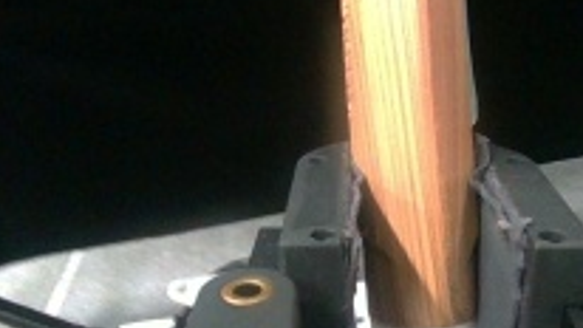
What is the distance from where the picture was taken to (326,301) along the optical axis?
0.252 ft

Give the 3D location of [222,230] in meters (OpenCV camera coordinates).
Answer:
(-0.180, 0.178, 1.671)

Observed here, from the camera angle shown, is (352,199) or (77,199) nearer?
(352,199)

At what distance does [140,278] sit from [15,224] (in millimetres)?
338

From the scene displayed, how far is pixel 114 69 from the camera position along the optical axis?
1299mm

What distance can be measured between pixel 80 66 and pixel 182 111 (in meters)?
0.220

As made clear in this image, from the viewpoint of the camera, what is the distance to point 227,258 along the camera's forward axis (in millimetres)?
1596

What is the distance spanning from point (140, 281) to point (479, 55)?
1.039m

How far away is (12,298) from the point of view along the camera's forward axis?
1.696 meters

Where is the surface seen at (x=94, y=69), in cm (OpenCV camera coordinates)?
(-39.6, -19.3, 129.8)

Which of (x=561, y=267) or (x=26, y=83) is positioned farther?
(x=26, y=83)

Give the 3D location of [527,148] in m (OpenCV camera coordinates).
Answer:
(0.549, -0.036, 1.380)

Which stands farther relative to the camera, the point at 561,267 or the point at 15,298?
the point at 15,298

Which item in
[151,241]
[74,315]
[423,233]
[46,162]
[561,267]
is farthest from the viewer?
[151,241]

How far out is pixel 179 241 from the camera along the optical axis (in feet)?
5.654

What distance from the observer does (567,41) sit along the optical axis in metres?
1.247

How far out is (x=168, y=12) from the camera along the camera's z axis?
1.237 metres

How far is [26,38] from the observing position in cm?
126.4

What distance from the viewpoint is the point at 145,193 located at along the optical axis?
1.470 m

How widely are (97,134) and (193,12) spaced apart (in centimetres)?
35.7

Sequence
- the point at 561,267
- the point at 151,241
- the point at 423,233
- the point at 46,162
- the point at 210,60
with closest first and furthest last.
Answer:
the point at 561,267 → the point at 423,233 → the point at 210,60 → the point at 46,162 → the point at 151,241

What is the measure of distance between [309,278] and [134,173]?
55.43 inches

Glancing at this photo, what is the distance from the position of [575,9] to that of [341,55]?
0.492 meters
